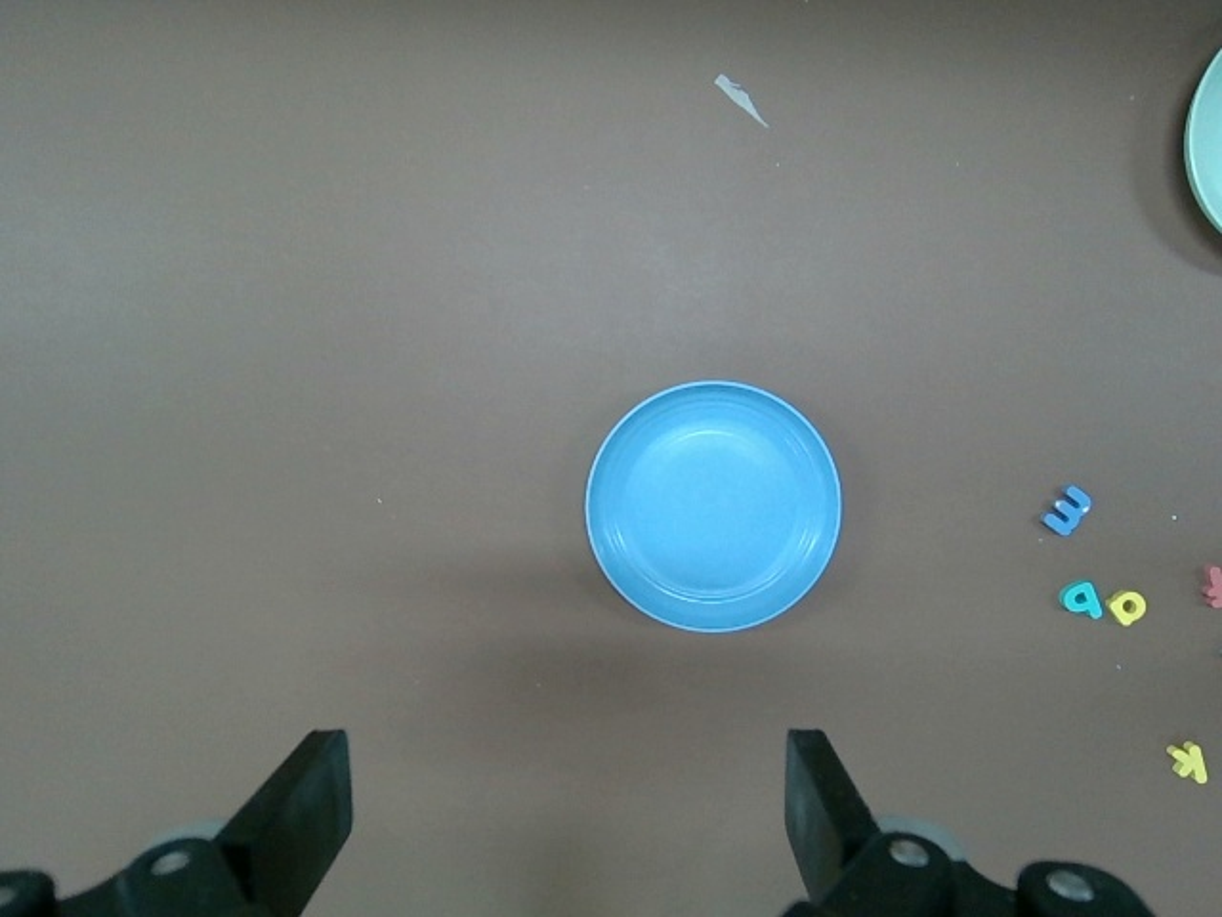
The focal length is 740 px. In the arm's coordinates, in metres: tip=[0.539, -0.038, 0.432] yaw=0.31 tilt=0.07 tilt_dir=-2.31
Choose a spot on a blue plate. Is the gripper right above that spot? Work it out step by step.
Blue plate: at (715, 486)
Spot straight below the gripper: (635, 479)
Gap right in the image ≈ 0.063 m
Gap up in the image ≈ -0.007 m
Image right, in the arm's axes = (cos(yaw), sin(yaw)) = (cos(0.31), sin(0.31)) = (0.952, 0.305)
Image up, in the arm's axes = (-sin(yaw), cos(yaw)) = (-0.305, 0.952)
Move = gap right × image right + gap up × image up = 0.063 × (0.952, 0.305) + (-0.007) × (-0.305, 0.952) = (0.062, 0.013) m
New position = tip + move = (0.539, -0.038) + (0.062, 0.013) = (0.601, -0.025) m
Distance to move = √(0.062² + 0.013²) = 0.063 m
Lined up (within 0.02 m)? 0.063 ≥ 0.02, so no
